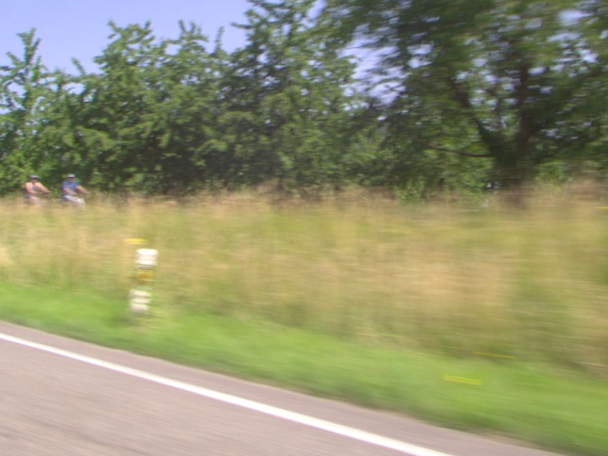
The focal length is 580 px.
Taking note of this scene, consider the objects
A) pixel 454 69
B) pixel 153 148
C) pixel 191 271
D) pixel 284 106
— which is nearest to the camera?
pixel 191 271

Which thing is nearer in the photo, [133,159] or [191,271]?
[191,271]

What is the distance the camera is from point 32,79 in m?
27.2

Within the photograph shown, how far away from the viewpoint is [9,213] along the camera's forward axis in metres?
16.3

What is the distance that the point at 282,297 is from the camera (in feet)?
25.6

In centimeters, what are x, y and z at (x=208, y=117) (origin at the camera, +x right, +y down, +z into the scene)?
(-414, -458, 2478)

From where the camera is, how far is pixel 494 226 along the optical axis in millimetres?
7977

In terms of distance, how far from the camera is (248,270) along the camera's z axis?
8.27 meters

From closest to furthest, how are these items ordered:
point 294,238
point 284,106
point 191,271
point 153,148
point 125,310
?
point 125,310, point 294,238, point 191,271, point 284,106, point 153,148

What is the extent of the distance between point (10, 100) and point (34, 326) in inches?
931

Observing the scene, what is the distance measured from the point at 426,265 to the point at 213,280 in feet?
11.0

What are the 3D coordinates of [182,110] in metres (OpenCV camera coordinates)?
(-4.86, -4.53, 23.03)

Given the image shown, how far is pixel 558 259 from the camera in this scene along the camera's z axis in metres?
7.27

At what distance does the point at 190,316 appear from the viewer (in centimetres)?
799

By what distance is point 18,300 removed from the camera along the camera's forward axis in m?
8.80

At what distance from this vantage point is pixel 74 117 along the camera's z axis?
23.4m

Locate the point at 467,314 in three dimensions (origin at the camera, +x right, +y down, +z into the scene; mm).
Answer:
(1775, 899, 6465)

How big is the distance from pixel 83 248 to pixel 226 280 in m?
4.23

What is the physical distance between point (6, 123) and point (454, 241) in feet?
82.5

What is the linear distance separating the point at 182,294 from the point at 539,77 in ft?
33.0

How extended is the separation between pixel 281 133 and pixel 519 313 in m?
15.8

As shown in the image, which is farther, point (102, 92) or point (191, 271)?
point (102, 92)

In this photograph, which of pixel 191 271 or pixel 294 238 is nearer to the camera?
pixel 294 238
